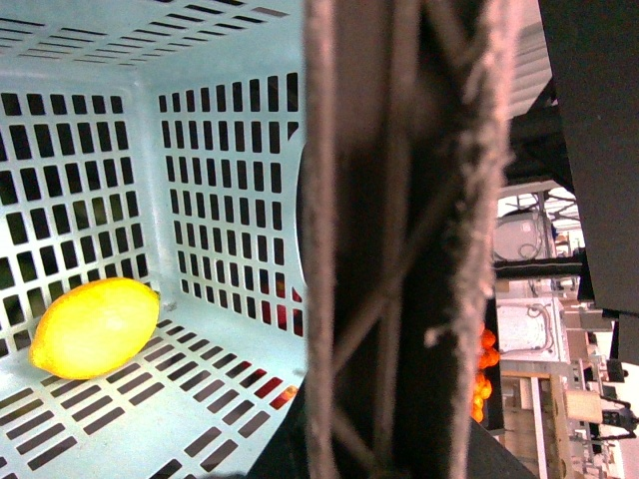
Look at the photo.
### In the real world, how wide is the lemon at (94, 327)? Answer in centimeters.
roughly 6.7cm

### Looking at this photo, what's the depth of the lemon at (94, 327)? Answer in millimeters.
roughly 264mm

